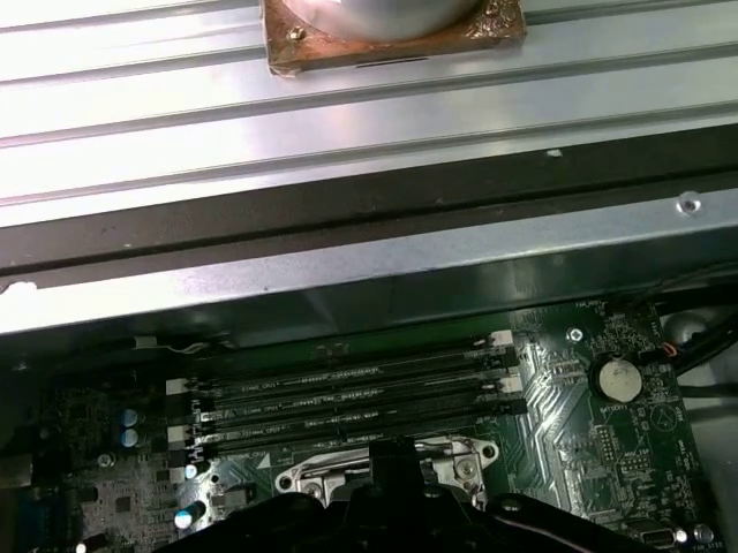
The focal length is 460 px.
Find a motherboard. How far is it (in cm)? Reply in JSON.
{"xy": [551, 403], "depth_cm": 21.5}
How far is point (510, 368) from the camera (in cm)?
20.5
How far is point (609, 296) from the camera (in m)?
0.22
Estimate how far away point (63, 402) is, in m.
0.22
